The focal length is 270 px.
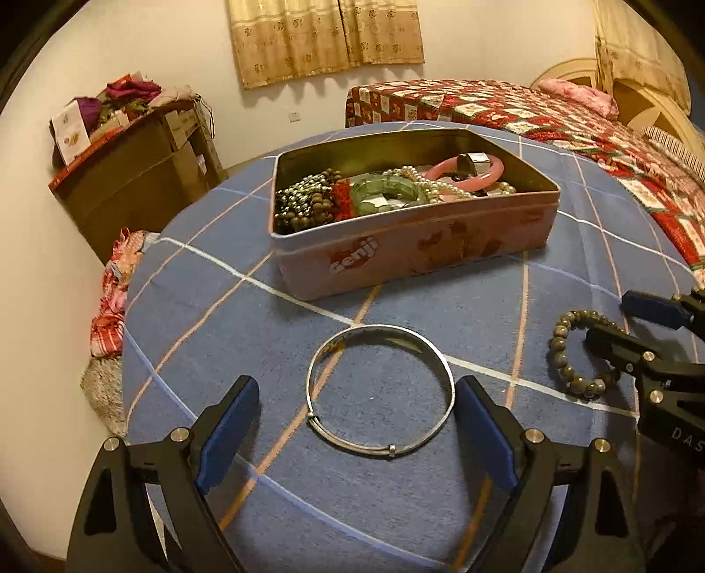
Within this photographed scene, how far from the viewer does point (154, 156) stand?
0.71 metres

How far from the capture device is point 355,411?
118 millimetres

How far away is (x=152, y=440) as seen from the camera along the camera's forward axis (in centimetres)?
10.3

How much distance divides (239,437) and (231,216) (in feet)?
0.72

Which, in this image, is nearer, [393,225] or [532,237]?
[393,225]

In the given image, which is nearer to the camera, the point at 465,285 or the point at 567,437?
the point at 567,437

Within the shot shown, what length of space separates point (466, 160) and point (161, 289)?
28.6 cm

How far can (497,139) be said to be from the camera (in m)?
0.31

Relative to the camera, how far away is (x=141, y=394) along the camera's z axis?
0.12 metres

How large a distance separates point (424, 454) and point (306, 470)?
1.98 inches

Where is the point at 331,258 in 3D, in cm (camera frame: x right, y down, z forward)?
(-1.3, -2.4, 14.4)

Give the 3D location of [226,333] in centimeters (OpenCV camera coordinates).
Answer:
(-7.8, 1.8, 15.0)

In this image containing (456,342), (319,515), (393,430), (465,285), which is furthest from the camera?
(465,285)

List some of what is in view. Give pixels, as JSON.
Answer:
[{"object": "bangle", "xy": [381, 392]}]

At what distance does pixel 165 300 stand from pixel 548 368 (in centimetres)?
25.6

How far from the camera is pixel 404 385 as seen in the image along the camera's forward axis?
0.405ft

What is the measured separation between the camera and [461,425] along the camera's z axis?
0.10m

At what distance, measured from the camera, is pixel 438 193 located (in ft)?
0.62
